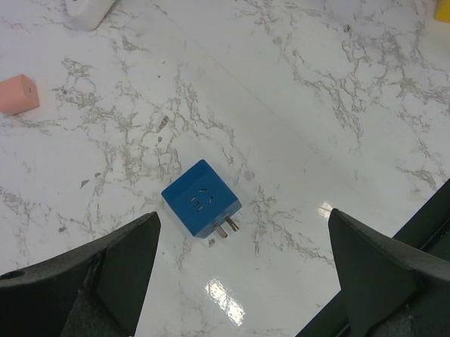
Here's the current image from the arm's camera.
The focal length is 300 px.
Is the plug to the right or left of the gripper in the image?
Left

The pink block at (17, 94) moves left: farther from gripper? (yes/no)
Yes

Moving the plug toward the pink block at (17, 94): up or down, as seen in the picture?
Up

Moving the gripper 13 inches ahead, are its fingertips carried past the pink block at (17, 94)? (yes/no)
Yes

